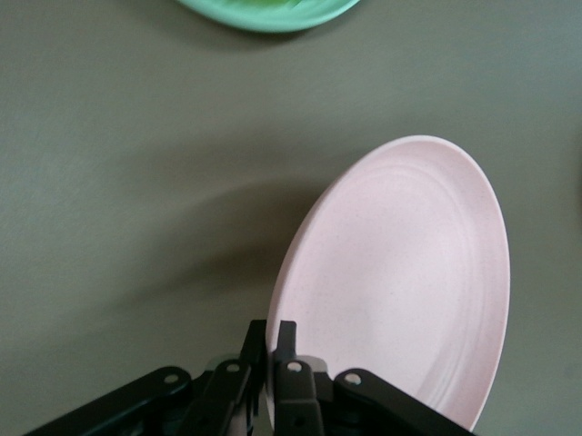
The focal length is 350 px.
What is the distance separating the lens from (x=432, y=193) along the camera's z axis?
19.3cm

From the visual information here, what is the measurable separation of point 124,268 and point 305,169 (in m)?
0.14

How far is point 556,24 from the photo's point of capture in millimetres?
335

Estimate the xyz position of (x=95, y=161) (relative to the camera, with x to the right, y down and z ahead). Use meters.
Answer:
(-0.121, -0.037, 0.213)

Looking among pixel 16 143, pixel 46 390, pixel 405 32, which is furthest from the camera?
pixel 405 32

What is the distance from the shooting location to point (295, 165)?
0.26 metres

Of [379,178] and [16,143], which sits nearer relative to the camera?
[379,178]

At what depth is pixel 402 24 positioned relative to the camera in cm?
27.6

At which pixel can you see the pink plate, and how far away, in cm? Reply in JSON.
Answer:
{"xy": [410, 272], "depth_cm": 20.1}

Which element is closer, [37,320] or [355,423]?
[355,423]

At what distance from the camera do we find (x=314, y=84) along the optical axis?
0.26 m

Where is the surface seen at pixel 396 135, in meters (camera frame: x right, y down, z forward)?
(0.083, -0.070, 0.286)

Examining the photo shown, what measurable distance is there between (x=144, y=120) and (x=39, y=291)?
0.12m

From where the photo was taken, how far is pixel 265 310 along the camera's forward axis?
10.32 inches

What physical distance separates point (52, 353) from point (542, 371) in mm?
471

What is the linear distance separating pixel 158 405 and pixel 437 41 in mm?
320

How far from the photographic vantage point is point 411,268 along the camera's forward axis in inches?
7.89

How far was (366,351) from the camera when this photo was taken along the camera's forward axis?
0.20 m
